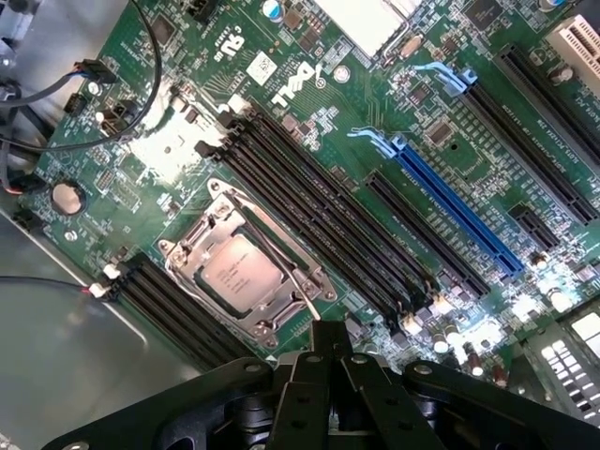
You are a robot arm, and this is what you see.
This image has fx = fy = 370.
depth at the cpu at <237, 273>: 22.3 centimetres
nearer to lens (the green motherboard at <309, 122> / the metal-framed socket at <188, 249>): the green motherboard
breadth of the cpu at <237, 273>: 4.1 centimetres
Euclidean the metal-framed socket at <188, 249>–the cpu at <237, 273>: 3.5 centimetres
